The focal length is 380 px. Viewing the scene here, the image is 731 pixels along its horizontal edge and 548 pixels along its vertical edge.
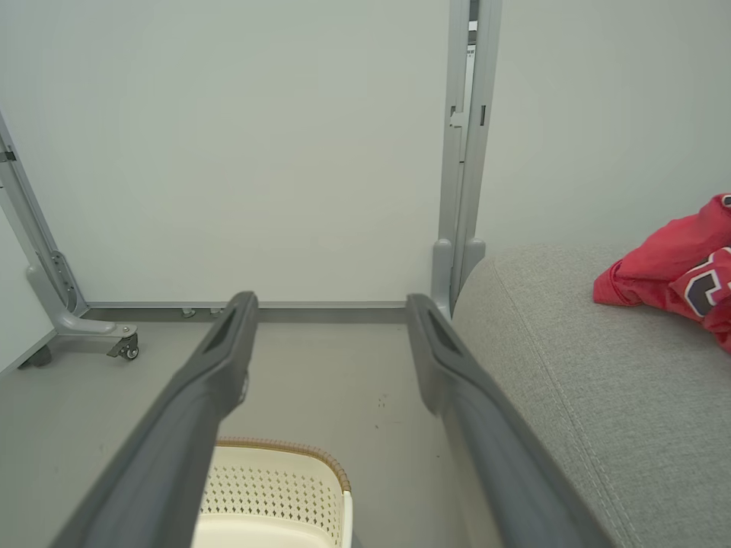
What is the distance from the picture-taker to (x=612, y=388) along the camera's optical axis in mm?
310

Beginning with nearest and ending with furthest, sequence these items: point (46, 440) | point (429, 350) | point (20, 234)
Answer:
point (429, 350), point (46, 440), point (20, 234)

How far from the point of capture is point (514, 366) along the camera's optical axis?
0.384 metres

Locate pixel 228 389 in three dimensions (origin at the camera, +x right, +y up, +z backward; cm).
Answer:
(-3.2, -2.7, -8.3)

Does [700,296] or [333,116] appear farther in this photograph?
[333,116]

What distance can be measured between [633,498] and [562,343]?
0.143 metres

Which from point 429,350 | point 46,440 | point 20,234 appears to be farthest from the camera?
point 20,234

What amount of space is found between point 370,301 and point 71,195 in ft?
2.488

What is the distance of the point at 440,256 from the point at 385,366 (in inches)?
10.43

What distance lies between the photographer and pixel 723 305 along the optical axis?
0.982ft

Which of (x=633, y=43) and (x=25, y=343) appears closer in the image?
(x=633, y=43)

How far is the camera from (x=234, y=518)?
51.4 centimetres

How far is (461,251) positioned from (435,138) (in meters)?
0.247

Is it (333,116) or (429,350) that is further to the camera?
(333,116)

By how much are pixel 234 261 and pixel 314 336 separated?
0.876ft

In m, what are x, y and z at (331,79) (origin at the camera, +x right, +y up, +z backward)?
(-0.063, 0.361, -0.687)

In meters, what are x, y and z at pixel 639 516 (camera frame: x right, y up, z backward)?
(0.163, -0.145, -0.237)

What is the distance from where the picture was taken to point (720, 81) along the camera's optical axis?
679mm

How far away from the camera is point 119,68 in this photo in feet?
2.195

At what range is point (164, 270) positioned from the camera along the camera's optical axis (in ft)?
2.906

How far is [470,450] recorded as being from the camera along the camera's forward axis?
0.069 m

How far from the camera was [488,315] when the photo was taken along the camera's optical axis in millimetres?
470

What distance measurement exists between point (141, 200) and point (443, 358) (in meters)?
0.909
